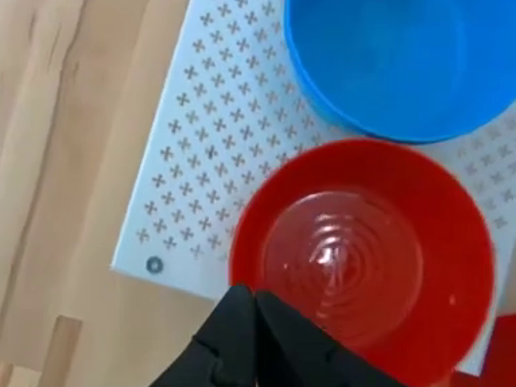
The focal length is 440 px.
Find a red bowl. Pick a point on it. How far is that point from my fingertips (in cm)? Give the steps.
Where the fingertips would meet: at (258, 307), depth ≈ 11.0 cm
Red bowl: at (363, 242), depth ≈ 22.7 cm
Forward = object depth - fingertip depth = 22.7 - 11.0 = 11.7 cm
Right of the fingertips ≈ 6.5 cm
Down from the fingertips ≈ -1.3 cm
Distance = √(forward² + right² + down²) = √(11.7² + 6.5² + (-1.3)²) = 13.4 cm
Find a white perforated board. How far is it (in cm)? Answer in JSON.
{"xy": [236, 123], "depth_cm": 24.6}
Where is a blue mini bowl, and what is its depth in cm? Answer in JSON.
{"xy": [416, 55], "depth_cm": 23.7}
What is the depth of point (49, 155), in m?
0.380
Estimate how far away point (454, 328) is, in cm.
20.4
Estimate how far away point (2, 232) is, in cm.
38.0
